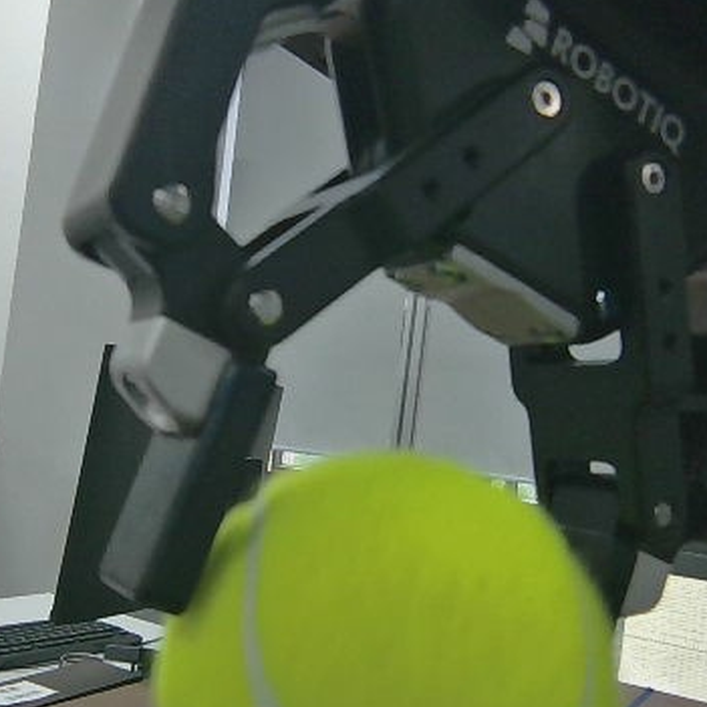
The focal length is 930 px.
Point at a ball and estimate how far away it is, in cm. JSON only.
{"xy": [385, 697], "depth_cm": 12.3}
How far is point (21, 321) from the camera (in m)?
2.365
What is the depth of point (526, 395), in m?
0.191
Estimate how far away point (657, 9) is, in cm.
15.8
